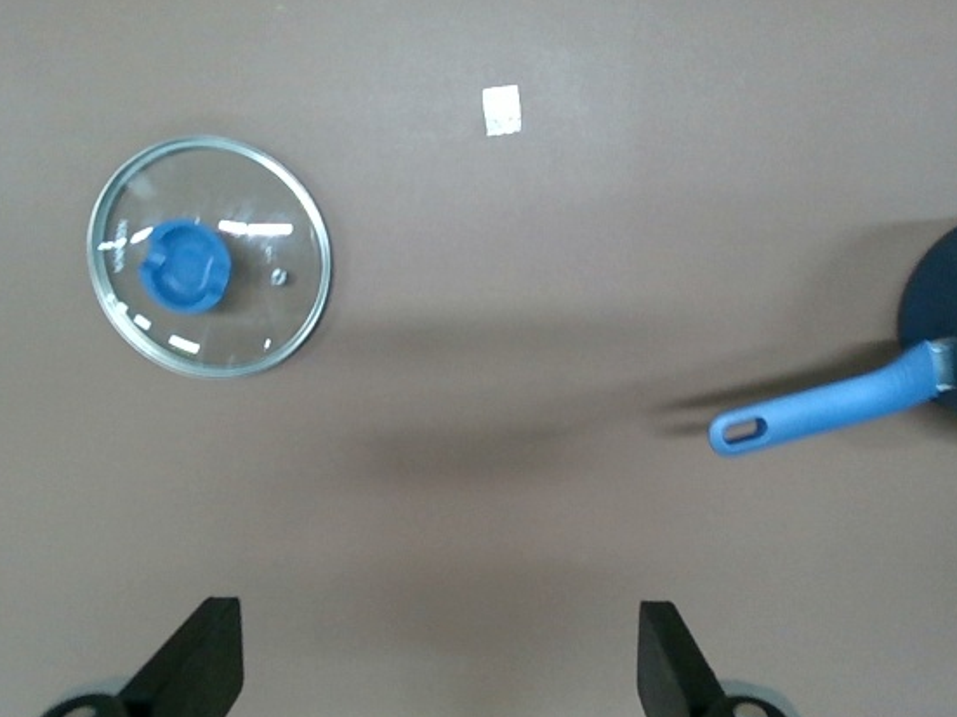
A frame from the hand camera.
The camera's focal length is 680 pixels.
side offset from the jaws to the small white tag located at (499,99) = 1.9 cm right
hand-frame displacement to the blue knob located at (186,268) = 18.7 cm left, 9.7 cm up and 28.6 cm forward
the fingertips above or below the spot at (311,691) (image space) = above
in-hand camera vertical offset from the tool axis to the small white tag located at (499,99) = 21.3 cm up
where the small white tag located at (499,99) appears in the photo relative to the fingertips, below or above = above
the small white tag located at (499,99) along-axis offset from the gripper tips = 31.8 cm
